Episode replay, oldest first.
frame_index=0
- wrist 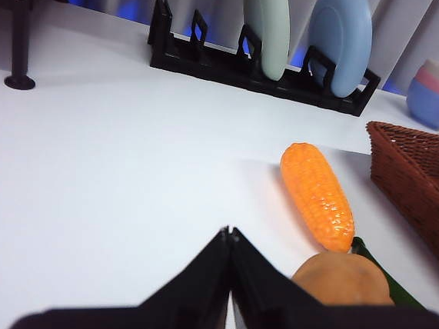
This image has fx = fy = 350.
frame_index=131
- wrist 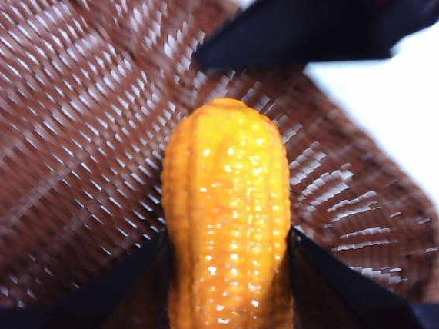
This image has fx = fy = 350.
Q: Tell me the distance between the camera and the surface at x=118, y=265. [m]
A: Approximately 0.100 m.
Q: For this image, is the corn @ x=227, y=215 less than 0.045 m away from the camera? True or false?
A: False.
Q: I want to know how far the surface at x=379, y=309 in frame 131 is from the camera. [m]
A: Approximately 0.069 m.
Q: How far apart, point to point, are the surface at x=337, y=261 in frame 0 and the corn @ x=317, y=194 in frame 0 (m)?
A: Approximately 0.105 m.
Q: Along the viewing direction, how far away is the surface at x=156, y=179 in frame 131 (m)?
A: Approximately 0.194 m.
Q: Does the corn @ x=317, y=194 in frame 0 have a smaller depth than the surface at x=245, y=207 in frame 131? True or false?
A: False.
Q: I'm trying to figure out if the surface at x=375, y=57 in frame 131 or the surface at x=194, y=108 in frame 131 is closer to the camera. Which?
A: The surface at x=375, y=57 in frame 131.
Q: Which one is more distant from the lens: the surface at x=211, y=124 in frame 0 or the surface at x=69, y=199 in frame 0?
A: The surface at x=211, y=124 in frame 0.
